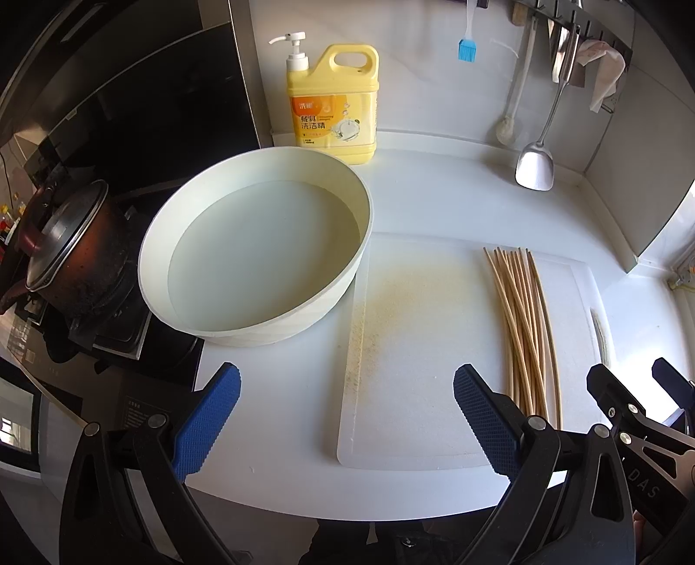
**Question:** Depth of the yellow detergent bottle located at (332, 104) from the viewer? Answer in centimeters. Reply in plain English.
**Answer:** The yellow detergent bottle located at (332, 104) has a depth from the camera of 32.6 centimeters.

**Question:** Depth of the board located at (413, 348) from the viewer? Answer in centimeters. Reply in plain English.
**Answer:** The board located at (413, 348) has a depth from the camera of 25.7 centimeters.

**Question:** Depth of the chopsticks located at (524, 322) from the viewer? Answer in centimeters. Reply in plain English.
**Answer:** The chopsticks located at (524, 322) has a depth from the camera of 25.2 centimeters.

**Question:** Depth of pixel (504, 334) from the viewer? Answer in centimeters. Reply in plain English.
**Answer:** Pixel (504, 334) has a depth from the camera of 25.8 centimeters.

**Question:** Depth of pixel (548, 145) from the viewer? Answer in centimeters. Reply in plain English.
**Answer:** Pixel (548, 145) has a depth from the camera of 39.1 centimeters.

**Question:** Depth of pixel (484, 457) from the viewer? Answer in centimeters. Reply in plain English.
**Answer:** Pixel (484, 457) has a depth from the camera of 19.6 centimeters.

